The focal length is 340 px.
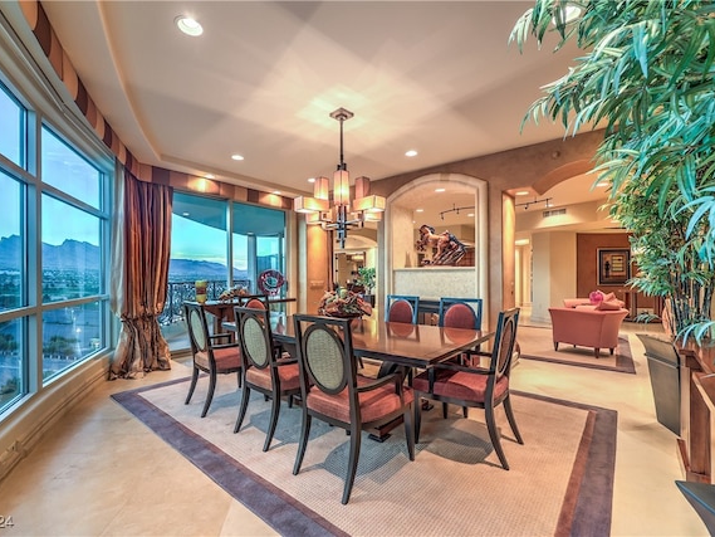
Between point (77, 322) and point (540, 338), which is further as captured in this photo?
point (540, 338)

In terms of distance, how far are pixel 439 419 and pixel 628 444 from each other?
1337 millimetres

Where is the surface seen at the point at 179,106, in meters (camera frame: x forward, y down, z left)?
(3.05, -1.49, 1.64)

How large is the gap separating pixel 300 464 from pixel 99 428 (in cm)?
183

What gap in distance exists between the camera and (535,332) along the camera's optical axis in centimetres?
758

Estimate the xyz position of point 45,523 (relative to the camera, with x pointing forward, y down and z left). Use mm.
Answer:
(1659, 1294, 1583)

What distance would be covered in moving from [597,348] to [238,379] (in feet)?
17.0

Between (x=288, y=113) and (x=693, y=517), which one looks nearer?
(x=693, y=517)

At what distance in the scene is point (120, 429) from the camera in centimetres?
268

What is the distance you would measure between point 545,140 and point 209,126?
3822 mm

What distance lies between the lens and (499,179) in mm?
4477

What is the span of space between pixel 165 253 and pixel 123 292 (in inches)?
30.5

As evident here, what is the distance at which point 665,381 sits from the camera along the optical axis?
2.77 meters

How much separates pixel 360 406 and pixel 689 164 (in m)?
1.75

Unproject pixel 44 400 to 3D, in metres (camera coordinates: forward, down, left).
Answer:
(2.64, 1.06, 2.52)

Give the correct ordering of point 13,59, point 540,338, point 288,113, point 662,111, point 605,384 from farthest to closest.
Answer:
point 540,338 > point 605,384 > point 288,113 > point 13,59 > point 662,111

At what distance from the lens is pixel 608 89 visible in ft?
3.19

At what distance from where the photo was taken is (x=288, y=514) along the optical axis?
175 cm

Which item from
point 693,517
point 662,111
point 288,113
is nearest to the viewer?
point 662,111

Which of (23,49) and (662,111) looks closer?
(662,111)

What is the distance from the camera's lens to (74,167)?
3.46 metres

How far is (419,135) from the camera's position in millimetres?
3832

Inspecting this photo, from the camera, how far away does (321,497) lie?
1.89 metres
